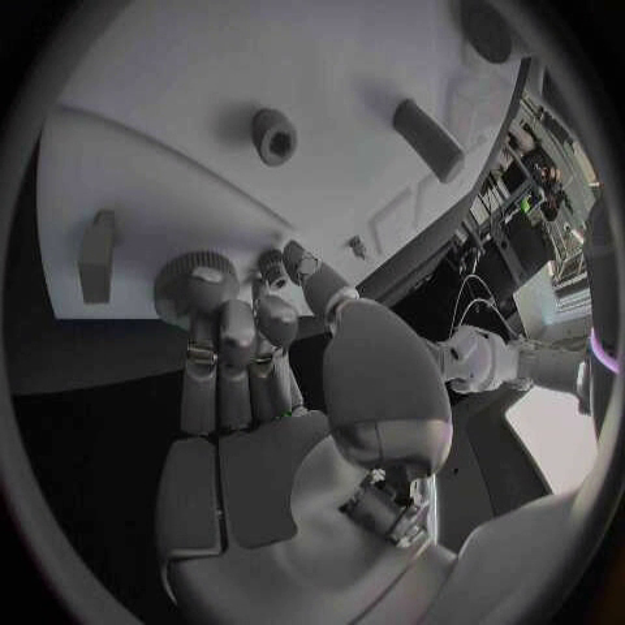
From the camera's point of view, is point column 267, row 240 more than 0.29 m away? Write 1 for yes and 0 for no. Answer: 0
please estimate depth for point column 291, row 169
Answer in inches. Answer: 2.8 in
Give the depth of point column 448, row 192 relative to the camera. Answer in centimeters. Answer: 18.2 cm
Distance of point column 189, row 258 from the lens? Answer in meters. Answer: 0.088 m
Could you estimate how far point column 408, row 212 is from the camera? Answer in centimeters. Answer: 17.7 cm
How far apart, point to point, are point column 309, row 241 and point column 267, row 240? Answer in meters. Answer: 0.040 m
